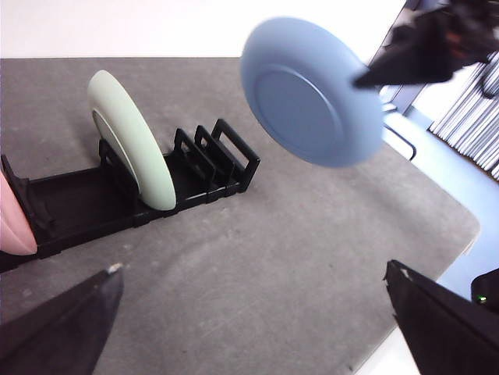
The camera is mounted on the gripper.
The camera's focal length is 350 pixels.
Question: Which horizontal and vertical shift centers the end effector on the blue plate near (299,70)? Answer in mm. Reply in plain English.
Answer: Approximately 43 mm to the right and 56 mm up.

Question: how far do the fingers have to go forward to get to the blue plate
Answer in mm. Reply in plain English.
Answer: About 277 mm, forward only.

